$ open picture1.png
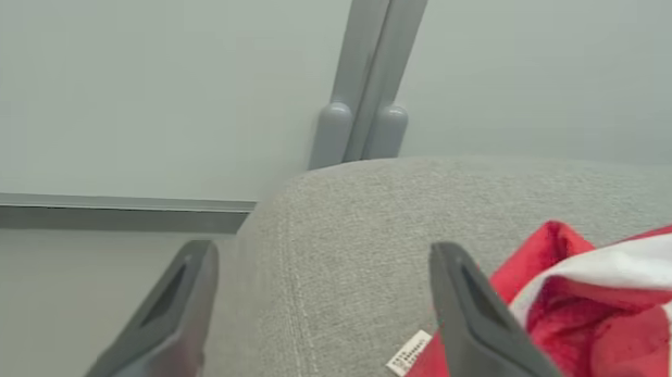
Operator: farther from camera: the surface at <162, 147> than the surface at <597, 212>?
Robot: Yes.
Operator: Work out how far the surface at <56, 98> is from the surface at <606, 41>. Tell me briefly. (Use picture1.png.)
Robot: Looks like 61.9 centimetres.
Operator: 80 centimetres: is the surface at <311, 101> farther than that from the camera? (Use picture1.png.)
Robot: No.
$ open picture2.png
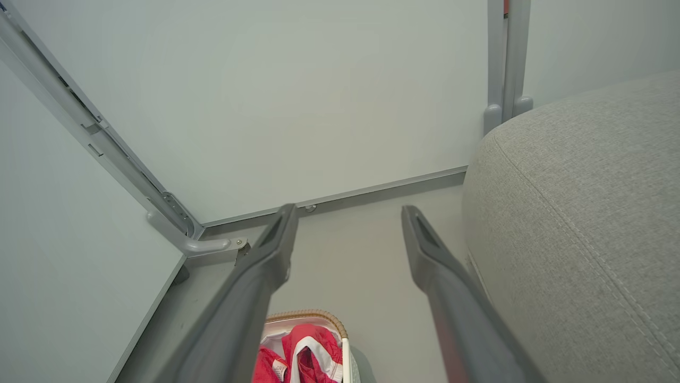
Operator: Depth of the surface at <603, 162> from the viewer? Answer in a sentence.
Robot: The surface at <603, 162> sits about 24.0 centimetres away.
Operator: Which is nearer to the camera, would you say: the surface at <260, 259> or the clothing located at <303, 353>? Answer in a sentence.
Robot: The closer one is the surface at <260, 259>.
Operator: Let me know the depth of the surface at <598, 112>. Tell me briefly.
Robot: Roughly 28.9 centimetres.
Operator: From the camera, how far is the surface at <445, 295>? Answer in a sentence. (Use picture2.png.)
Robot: The depth is 7.1 centimetres.
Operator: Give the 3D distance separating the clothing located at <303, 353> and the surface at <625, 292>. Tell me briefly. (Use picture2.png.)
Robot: Roughly 34.6 centimetres in a straight line.
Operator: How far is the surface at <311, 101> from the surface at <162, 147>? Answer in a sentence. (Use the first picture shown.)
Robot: It's about 18.3 centimetres.
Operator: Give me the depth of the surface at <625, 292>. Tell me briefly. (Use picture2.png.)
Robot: Approximately 17.6 centimetres.
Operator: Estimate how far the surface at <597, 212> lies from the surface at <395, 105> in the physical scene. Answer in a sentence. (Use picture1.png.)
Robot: My estimate is 33.6 centimetres.
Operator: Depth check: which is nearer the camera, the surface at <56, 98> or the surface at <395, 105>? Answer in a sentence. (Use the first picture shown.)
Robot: It looks like the surface at <56, 98> is nearer.
